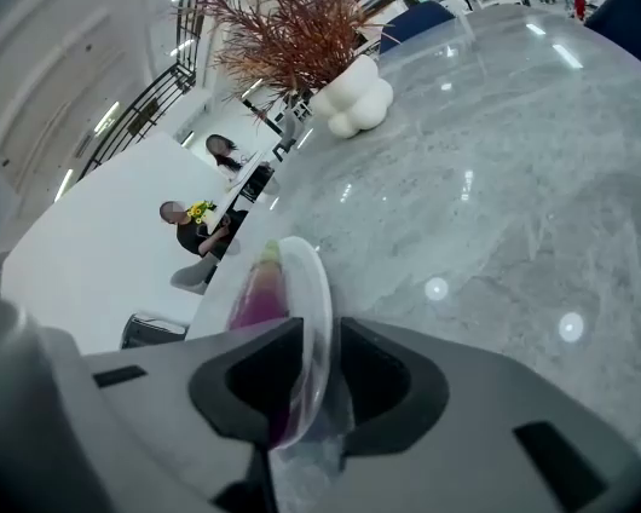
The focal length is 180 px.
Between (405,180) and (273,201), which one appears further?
(273,201)

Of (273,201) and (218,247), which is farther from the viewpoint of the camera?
(218,247)

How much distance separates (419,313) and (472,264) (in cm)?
3.8

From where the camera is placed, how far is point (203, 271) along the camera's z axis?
3.971 feet

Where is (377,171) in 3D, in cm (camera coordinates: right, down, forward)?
(5.7, -8.3, 16.3)

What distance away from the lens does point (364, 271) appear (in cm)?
12.6

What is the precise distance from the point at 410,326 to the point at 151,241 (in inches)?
123.48

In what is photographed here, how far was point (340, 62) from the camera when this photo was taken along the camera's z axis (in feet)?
0.463

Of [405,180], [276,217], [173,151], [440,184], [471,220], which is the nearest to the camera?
[471,220]

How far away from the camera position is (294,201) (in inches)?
10.65

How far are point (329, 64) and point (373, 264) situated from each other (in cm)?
22.0

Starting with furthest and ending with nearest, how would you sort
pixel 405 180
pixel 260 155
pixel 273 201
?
1. pixel 260 155
2. pixel 273 201
3. pixel 405 180

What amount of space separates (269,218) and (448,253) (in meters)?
0.289

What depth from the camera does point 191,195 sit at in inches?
87.41

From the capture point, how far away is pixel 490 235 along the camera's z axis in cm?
7.5

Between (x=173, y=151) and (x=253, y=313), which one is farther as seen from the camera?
(x=173, y=151)

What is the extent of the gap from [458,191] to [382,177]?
0.074 metres

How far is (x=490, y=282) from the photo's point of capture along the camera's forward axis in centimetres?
6.9

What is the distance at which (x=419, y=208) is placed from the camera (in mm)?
115

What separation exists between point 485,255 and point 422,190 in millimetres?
66

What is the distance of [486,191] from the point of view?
8.3cm

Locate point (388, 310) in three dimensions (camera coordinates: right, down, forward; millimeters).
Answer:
(39, 32, 102)

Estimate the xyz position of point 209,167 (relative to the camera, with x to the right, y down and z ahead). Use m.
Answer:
(-1.636, -1.265, 2.260)
